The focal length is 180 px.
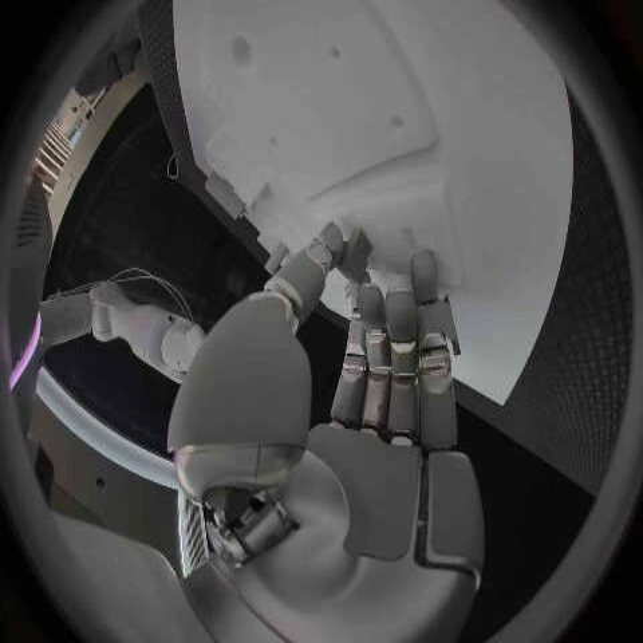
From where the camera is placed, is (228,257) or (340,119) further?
(228,257)

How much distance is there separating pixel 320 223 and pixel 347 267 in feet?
0.17

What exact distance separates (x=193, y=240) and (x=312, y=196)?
72.7 centimetres

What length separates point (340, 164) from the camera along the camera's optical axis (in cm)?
8.3

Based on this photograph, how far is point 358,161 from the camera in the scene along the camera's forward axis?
7.4 cm

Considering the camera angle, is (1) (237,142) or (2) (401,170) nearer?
(2) (401,170)

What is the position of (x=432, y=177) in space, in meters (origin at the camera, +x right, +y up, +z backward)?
(0.049, 0.052, -0.063)

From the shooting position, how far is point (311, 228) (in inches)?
7.04

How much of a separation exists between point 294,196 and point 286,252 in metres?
0.09

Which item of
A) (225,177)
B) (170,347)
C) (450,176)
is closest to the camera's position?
(450,176)

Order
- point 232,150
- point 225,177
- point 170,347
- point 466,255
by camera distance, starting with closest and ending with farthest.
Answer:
1. point 466,255
2. point 232,150
3. point 225,177
4. point 170,347

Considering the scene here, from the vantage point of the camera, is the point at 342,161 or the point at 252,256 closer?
the point at 342,161

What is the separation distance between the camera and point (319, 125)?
0.227 feet

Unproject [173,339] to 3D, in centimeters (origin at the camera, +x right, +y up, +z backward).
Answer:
(-29.1, -2.7, -28.1)

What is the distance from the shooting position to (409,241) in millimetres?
95

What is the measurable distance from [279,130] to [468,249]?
12.2 centimetres

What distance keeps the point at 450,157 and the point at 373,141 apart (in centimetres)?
3.3

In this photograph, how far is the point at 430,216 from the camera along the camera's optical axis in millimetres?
72

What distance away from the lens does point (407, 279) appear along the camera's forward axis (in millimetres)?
130

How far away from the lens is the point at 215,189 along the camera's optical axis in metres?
0.19

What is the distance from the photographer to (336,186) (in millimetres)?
111

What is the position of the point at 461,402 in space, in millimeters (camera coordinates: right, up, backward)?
(260, -121, -270)

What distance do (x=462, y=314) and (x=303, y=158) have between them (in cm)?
14.2
